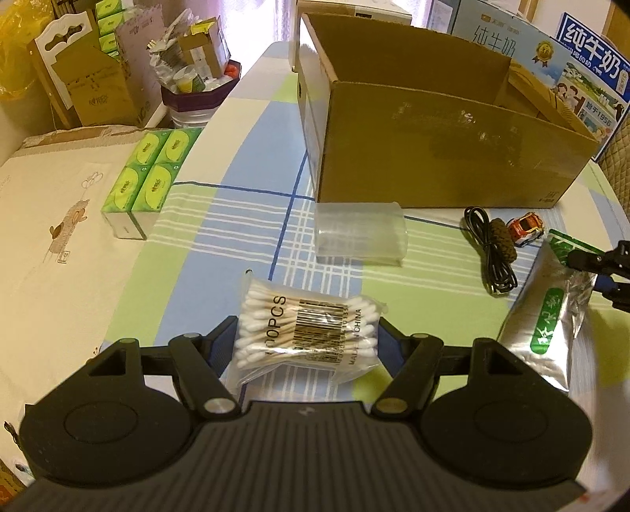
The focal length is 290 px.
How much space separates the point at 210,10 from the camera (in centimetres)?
100.9

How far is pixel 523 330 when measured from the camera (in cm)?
17.7

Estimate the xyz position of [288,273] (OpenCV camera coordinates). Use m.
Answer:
(-0.015, 0.018, 0.230)

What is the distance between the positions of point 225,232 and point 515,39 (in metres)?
0.550

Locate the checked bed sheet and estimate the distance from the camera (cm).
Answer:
(251, 166), 29.3 cm

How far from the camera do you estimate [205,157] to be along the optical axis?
0.299 m

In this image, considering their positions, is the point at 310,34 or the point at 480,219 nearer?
the point at 310,34

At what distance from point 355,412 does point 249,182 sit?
0.254 m

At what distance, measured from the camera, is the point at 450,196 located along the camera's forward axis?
26.0cm

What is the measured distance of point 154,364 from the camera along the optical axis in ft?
0.278

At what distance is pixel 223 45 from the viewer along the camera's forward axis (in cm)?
80.9

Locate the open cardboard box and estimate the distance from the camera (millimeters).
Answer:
(433,137), 195 millimeters

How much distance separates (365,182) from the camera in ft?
0.771

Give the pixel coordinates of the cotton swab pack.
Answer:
[307, 331]

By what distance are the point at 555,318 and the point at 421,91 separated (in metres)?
0.199

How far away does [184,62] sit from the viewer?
765mm

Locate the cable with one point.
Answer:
(492, 252)

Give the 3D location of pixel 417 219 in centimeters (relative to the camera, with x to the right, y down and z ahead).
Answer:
(10.7, -3.0, 27.0)

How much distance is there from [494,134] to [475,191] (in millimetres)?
76

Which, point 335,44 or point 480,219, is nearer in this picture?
point 480,219

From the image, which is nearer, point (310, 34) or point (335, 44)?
point (310, 34)

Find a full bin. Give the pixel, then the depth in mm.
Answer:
(192, 99), 803 mm
